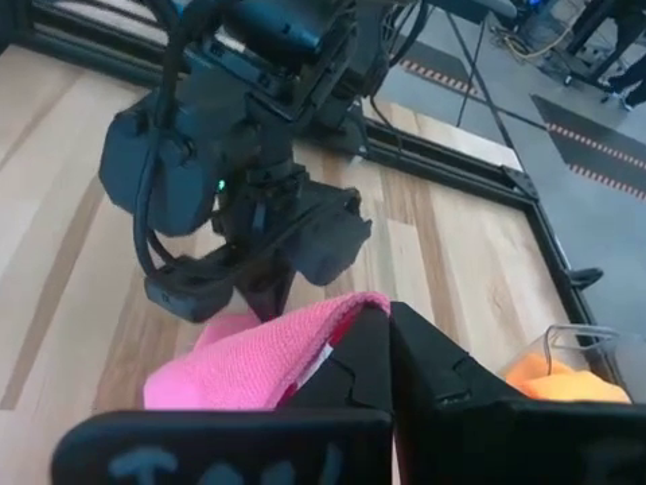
Can you tell how far pixel (378, 373) is from the camera? Measure in inches. Just the number.
2.7
the depth at pixel (477, 57)? Measure in inches. Just the number.
147.3
Need depth of pixel (271, 68) from the camera. Measure in inches. Just the number.
9.5
How far off is pixel (446, 330) from whoever took this picture? Measure in inches. Just the number.
18.7
